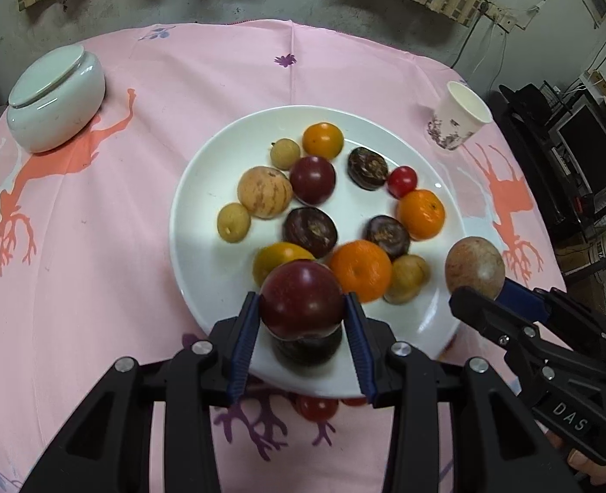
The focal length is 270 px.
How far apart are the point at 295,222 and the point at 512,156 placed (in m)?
0.449

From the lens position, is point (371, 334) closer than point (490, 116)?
Yes

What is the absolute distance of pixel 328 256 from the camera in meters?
0.207

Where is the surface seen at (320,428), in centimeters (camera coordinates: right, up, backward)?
(1.3, -13.7, -16.6)

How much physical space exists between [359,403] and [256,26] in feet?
1.749

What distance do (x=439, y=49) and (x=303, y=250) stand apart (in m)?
1.101

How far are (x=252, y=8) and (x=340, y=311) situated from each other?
0.931 m

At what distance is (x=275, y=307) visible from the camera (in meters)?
0.110

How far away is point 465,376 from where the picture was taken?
0.064 meters

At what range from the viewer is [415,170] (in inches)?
10.07

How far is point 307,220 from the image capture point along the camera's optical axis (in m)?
0.194

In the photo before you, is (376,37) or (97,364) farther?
(376,37)

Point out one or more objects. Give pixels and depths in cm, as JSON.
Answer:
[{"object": "dark red plum", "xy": [300, 299], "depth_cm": 10.8}]

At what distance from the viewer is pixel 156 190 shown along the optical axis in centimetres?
20.3

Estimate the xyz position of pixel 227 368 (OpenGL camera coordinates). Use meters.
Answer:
(-0.023, -0.038, -0.074)

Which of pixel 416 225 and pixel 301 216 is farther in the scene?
pixel 416 225

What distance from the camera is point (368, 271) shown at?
0.578 feet

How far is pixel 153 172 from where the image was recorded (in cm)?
20.8
